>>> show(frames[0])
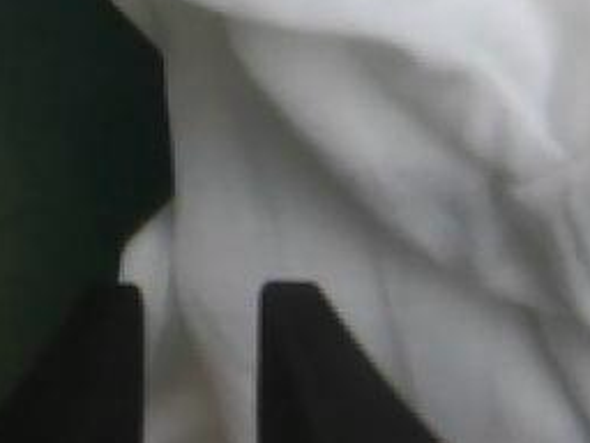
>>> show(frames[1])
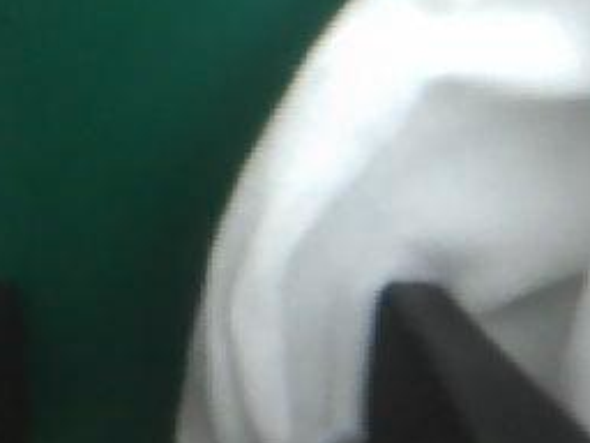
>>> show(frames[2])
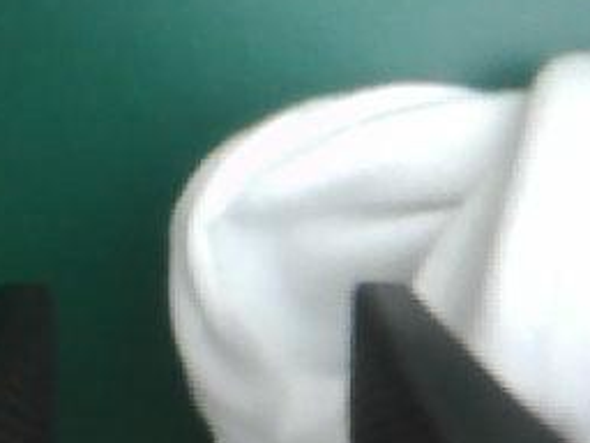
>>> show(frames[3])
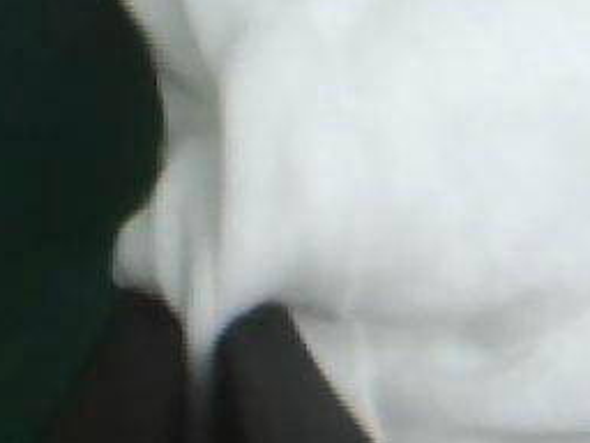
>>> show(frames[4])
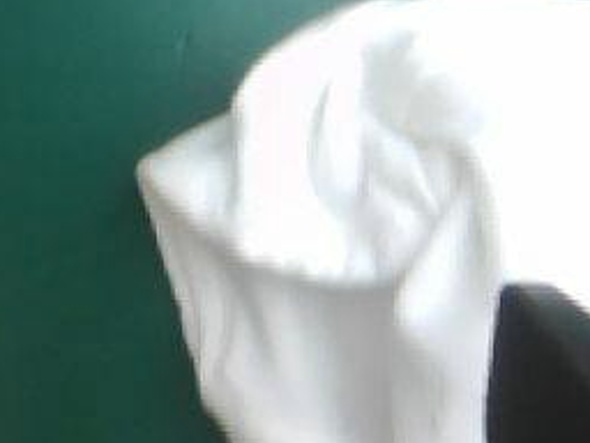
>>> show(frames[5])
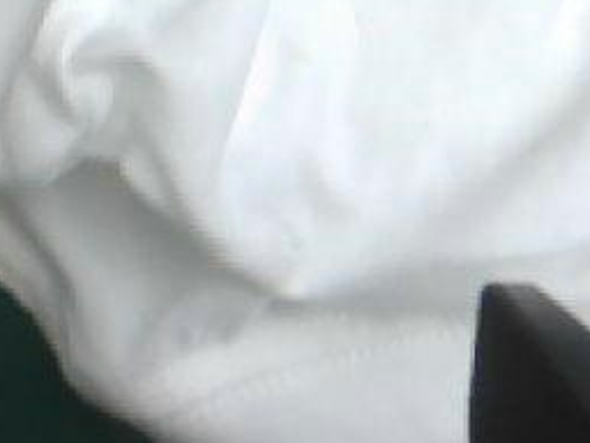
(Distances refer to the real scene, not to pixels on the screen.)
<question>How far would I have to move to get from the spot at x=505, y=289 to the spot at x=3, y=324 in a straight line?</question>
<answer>The distance of the spot at x=505, y=289 from the spot at x=3, y=324 is about 0.113 metres.</answer>
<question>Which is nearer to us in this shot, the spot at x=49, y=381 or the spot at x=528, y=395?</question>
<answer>For the spot at x=49, y=381 versus the spot at x=528, y=395, closer to the camera is the spot at x=528, y=395.</answer>
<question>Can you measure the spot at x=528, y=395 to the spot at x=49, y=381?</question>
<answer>distance from the spot at x=528, y=395 to the spot at x=49, y=381 is roughly 0.119 metres</answer>
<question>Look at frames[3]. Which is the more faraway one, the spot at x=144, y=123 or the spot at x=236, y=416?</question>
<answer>Between the spot at x=144, y=123 and the spot at x=236, y=416, the one lying at greater depth is the spot at x=144, y=123.</answer>
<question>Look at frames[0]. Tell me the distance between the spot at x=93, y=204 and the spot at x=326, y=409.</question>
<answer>The segment joining the spot at x=93, y=204 and the spot at x=326, y=409 has a length of 0.087 metres.</answer>
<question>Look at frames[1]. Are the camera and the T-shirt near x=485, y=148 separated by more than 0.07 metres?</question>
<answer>Yep</answer>
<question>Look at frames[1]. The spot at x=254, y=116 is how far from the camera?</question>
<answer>The range from the camera to the spot at x=254, y=116 is 0.112 metres.</answer>
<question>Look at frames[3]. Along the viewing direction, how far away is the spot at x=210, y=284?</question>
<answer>The spot at x=210, y=284 appears at a camera distance of 0.111 metres.</answer>
